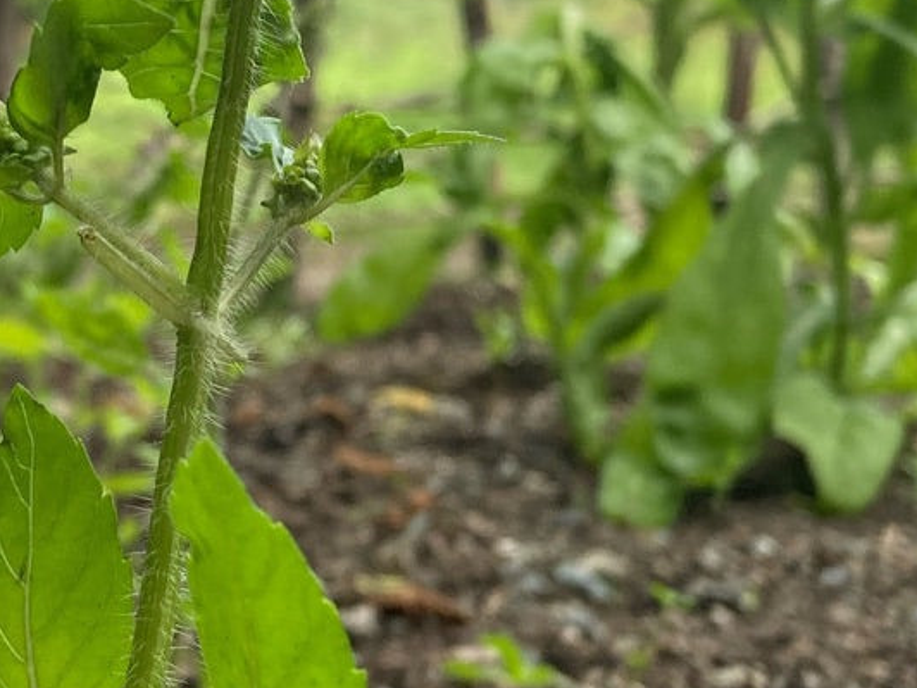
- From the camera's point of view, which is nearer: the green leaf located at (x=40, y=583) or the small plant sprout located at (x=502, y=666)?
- The green leaf
